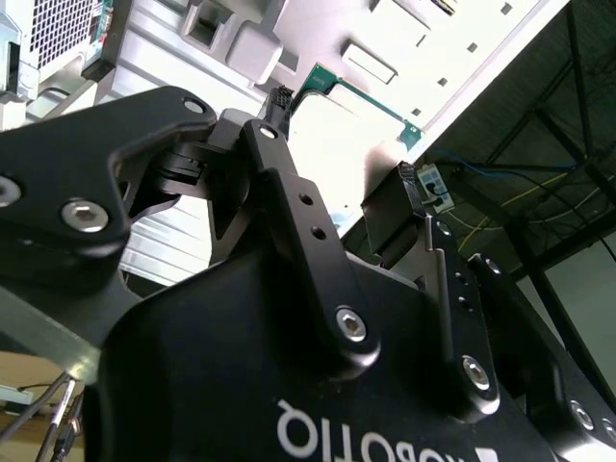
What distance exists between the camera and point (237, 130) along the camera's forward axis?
0.121 m

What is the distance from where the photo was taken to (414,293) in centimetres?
10.0

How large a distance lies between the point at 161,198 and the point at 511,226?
170.1 cm

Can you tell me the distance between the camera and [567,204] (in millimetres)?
1500

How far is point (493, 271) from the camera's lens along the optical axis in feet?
0.399

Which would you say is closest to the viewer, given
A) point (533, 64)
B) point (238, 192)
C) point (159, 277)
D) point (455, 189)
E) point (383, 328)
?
point (383, 328)

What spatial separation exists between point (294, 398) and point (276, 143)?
72 millimetres

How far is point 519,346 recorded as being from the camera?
0.109m

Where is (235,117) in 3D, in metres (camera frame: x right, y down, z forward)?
(-0.024, -0.037, 0.127)

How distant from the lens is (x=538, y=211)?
154.9cm

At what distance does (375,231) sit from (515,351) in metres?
0.068

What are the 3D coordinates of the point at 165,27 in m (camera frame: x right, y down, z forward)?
(-0.135, -0.194, 0.362)

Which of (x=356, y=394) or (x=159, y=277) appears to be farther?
(x=159, y=277)

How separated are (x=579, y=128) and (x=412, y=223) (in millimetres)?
1487

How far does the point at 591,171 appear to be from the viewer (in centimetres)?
97.1

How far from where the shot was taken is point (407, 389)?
0.075 meters

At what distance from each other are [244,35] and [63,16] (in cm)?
14.2

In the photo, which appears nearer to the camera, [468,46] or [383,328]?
[383,328]

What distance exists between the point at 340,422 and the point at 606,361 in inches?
55.75

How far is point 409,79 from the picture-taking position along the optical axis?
395 millimetres

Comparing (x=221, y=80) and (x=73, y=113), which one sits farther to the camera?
(x=221, y=80)

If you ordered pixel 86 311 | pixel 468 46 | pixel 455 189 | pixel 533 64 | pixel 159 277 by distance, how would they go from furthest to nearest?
pixel 455 189 > pixel 533 64 > pixel 159 277 > pixel 468 46 > pixel 86 311

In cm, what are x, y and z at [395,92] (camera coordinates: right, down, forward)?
(9.5, -14.6, 40.5)
